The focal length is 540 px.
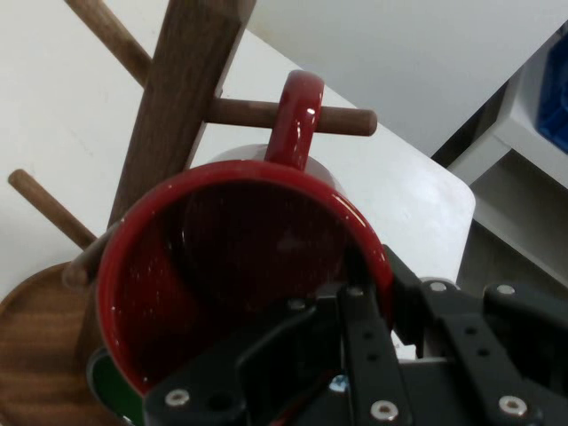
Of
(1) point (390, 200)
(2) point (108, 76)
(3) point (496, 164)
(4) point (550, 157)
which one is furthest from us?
(3) point (496, 164)

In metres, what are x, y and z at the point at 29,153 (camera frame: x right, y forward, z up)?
(-0.210, 0.448, 0.049)

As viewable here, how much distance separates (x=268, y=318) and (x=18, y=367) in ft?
0.909

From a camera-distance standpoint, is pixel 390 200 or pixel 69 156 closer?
pixel 69 156

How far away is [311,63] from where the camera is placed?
1.081 m

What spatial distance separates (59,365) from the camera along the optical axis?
35.8 centimetres

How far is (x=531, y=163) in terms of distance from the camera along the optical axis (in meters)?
1.435

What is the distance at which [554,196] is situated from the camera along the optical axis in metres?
1.395

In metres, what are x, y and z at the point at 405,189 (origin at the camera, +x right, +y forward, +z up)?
(0.141, 0.630, 0.027)

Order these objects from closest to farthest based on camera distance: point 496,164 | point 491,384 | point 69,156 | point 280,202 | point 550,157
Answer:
1. point 491,384
2. point 280,202
3. point 69,156
4. point 550,157
5. point 496,164

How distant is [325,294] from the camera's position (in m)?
0.154

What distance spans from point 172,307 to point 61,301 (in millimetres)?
201

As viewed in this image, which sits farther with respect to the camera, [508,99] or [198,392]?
[508,99]

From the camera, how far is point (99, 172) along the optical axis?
1.528ft

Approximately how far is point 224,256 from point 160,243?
3.2cm

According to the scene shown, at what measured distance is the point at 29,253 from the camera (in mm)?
404

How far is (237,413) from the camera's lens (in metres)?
0.102

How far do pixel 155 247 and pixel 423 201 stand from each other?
47.6cm

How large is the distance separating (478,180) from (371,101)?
37.2 cm

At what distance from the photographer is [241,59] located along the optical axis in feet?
2.073

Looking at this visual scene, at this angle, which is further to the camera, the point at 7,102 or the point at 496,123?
the point at 496,123

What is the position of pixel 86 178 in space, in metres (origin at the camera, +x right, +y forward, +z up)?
(-0.167, 0.457, 0.028)

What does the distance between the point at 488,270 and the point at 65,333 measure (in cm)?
127.1
